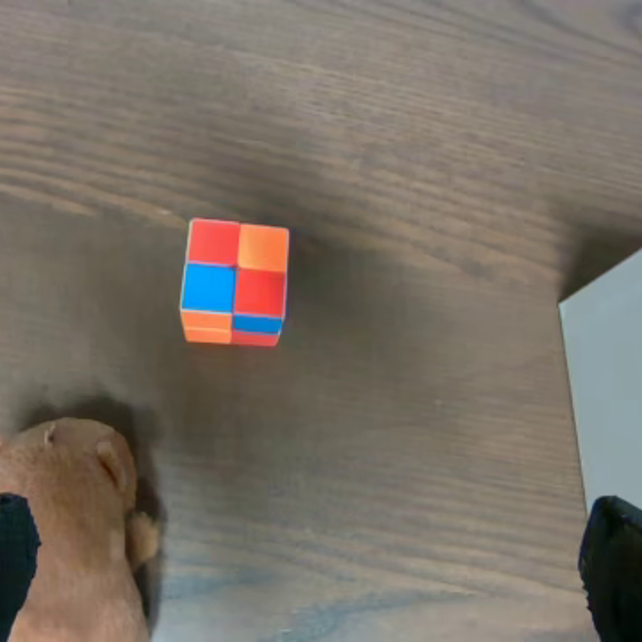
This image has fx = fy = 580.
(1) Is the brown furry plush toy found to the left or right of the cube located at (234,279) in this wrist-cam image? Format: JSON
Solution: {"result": "left"}
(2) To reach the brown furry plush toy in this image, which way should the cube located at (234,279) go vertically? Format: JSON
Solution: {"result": "down"}
